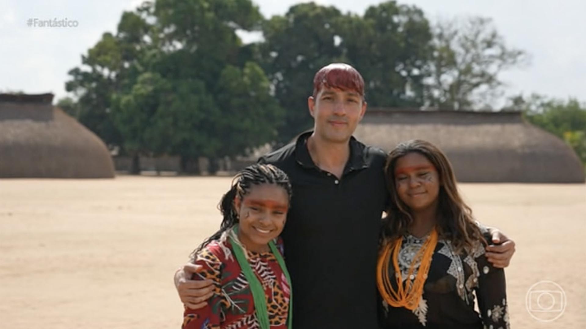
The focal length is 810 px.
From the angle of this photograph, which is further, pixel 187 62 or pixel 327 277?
pixel 187 62

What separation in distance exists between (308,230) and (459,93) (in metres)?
52.1

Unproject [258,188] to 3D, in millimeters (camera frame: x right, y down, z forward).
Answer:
(-121, 83, 2834)

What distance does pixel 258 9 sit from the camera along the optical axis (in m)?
47.5

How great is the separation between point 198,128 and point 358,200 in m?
39.9

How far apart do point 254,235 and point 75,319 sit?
3.67m

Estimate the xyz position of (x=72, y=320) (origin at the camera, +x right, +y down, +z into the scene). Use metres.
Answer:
(-1.63, 1.15, 5.98)

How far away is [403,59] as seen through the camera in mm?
50688

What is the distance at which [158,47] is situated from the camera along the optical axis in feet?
153

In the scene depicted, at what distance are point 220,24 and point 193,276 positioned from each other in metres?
43.0

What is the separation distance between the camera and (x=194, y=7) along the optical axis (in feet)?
144

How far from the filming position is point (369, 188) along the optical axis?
3.02 meters

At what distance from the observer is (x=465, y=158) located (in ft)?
117

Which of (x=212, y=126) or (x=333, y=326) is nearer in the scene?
(x=333, y=326)

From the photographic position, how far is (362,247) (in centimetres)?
296

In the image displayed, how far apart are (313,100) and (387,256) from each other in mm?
676

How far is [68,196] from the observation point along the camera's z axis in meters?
19.4

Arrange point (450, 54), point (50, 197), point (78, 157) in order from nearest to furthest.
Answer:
point (50, 197) → point (78, 157) → point (450, 54)

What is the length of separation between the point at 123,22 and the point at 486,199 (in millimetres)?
34082

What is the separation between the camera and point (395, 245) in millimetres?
2998

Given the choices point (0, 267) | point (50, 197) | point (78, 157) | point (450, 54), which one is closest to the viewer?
point (0, 267)

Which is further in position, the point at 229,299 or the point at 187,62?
the point at 187,62

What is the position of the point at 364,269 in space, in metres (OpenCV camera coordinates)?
(0.26, 0.39, 2.97)
